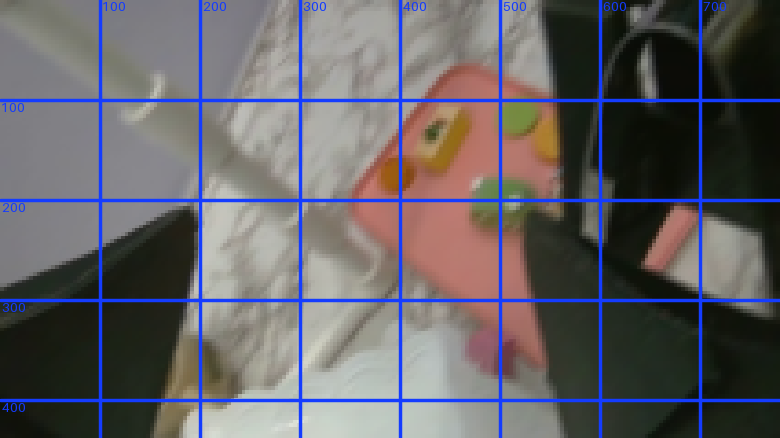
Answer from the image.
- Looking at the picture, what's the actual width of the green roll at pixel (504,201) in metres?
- Approximately 0.06 m
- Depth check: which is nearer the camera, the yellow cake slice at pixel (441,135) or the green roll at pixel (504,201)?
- The green roll
